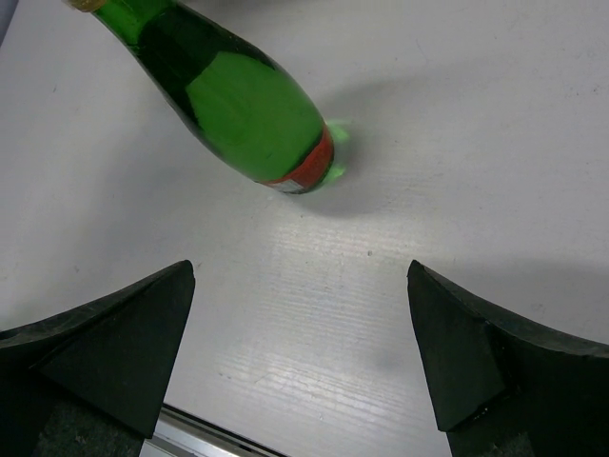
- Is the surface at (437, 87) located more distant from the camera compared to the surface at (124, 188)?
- no
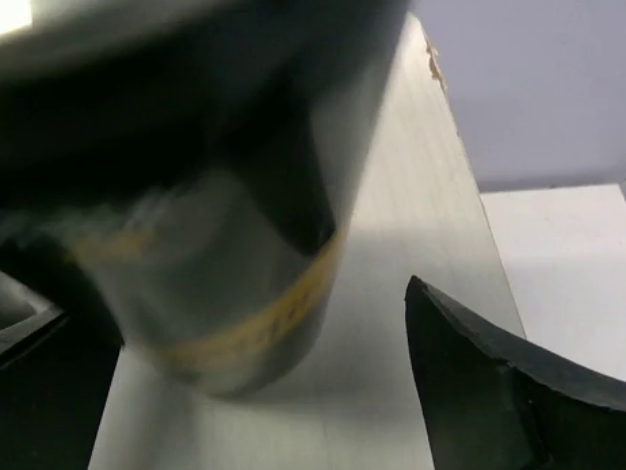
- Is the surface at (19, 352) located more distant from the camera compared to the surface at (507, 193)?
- no
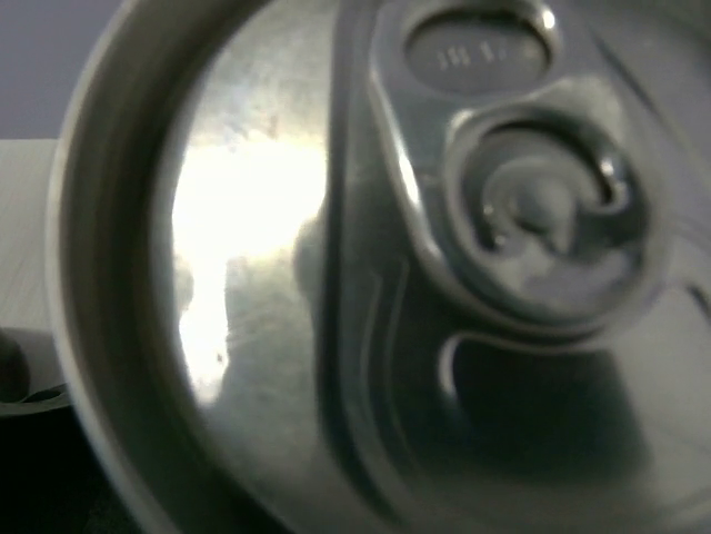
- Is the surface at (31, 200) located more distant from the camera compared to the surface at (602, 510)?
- yes
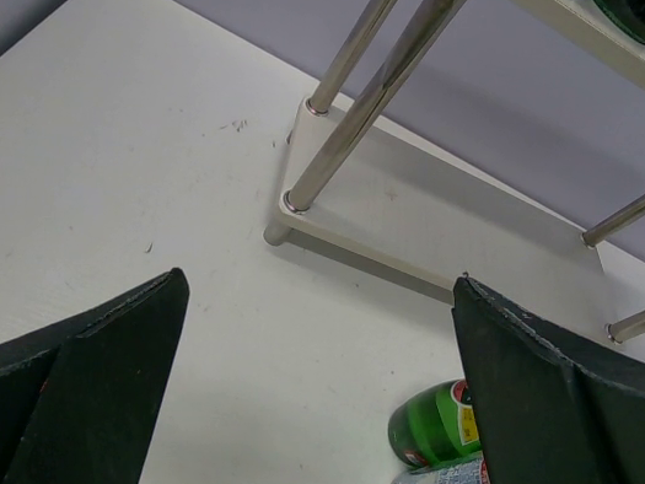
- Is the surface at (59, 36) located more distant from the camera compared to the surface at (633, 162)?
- no
